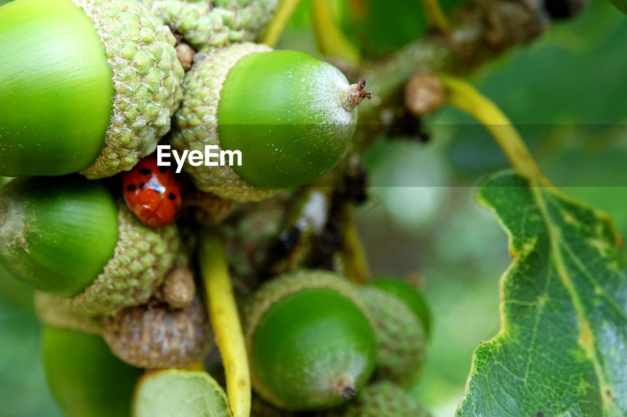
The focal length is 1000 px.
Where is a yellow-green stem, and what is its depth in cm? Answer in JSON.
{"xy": [494, 126], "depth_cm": 11.9}
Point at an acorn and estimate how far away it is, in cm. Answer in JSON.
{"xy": [56, 84], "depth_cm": 8.6}
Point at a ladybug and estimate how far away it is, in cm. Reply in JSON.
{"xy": [152, 192], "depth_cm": 9.3}
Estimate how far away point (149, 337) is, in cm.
10.3
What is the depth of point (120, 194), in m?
0.10
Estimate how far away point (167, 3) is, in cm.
9.9
